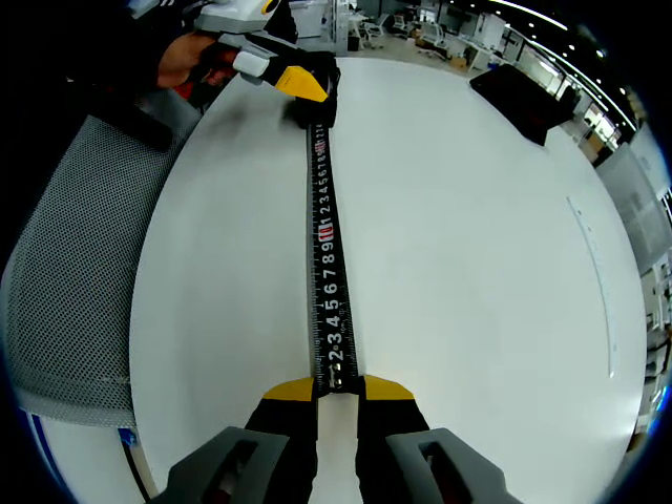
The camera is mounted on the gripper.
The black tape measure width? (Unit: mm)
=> 23 mm or so.
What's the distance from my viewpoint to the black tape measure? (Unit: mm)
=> I'd estimate 113 mm.
